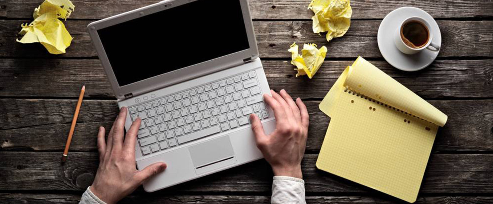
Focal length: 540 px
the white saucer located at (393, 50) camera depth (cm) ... 111.4
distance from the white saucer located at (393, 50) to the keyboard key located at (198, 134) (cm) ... 43.6
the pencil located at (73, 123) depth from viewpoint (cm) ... 111.4
